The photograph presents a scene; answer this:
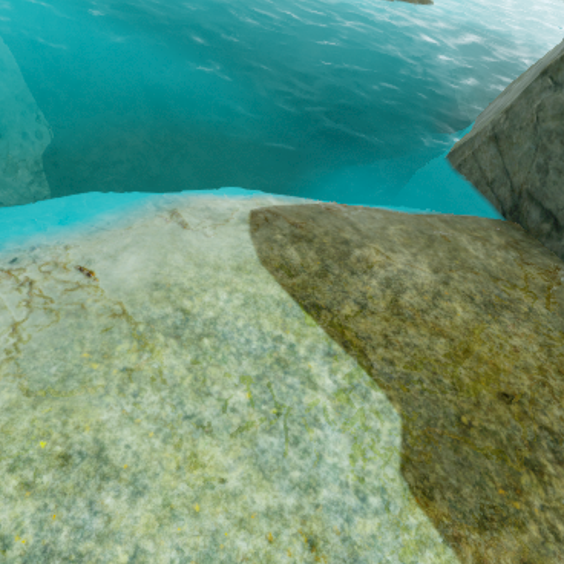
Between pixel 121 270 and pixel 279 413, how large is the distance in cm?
240

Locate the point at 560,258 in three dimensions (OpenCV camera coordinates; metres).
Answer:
(4.54, -0.46, 8.50)

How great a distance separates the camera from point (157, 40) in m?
15.0

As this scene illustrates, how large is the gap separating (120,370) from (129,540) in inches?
56.0

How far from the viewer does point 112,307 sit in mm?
5248

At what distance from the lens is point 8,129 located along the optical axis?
499 inches

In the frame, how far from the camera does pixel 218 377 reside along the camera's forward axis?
504cm

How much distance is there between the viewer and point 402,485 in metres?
4.95

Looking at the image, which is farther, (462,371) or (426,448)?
(462,371)

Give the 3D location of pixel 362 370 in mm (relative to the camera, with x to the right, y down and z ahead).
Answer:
(857, 919, 5678)

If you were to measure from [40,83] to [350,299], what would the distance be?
12.1m

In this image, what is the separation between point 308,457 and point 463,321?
3.05 meters

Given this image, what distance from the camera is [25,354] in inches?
181

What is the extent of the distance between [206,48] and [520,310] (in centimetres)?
1332

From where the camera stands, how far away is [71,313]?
505 centimetres

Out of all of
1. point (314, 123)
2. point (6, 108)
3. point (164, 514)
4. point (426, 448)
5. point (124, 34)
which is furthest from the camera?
point (314, 123)

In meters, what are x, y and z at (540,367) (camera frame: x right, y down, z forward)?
(3.17, 0.99, 6.60)

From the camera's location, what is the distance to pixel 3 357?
14.8 ft

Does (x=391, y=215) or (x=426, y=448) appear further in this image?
(x=391, y=215)

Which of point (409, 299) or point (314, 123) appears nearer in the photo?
point (409, 299)

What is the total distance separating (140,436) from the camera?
4.43 metres

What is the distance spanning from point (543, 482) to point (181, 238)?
4.73m

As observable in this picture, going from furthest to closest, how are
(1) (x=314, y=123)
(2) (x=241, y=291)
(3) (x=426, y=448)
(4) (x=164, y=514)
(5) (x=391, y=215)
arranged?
1. (1) (x=314, y=123)
2. (5) (x=391, y=215)
3. (2) (x=241, y=291)
4. (3) (x=426, y=448)
5. (4) (x=164, y=514)
